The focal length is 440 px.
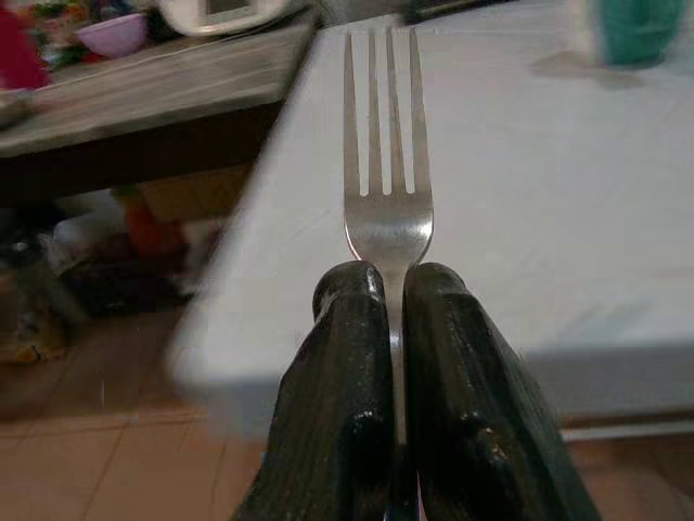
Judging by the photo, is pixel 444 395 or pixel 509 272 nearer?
pixel 444 395

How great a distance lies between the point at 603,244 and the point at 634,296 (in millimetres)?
33

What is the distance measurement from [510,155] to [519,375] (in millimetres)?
230

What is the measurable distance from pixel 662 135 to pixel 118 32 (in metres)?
1.050

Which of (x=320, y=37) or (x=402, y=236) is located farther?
(x=320, y=37)

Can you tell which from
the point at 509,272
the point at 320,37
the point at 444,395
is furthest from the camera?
the point at 320,37

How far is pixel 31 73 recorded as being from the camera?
861 millimetres

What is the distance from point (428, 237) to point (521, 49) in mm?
405

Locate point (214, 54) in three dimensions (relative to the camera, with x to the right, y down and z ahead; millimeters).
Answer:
(-236, -353, 786)

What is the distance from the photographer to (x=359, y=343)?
6.7 cm

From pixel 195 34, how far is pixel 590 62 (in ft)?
2.455

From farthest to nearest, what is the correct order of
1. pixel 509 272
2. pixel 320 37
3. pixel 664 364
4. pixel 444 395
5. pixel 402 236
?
pixel 320 37, pixel 509 272, pixel 664 364, pixel 402 236, pixel 444 395

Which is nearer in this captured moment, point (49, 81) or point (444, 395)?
point (444, 395)

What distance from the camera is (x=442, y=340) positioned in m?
0.068

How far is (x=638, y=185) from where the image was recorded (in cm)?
22.1

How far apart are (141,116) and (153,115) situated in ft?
0.061

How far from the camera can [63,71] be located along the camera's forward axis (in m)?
1.023

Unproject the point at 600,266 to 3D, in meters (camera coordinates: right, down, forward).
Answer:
(0.106, 0.006, 0.183)

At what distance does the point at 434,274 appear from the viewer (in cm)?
9.1

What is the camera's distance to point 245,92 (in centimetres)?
52.8

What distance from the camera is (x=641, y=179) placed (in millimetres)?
224

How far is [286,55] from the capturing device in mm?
643

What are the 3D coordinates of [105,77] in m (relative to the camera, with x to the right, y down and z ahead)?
(-0.459, -0.333, 0.838)
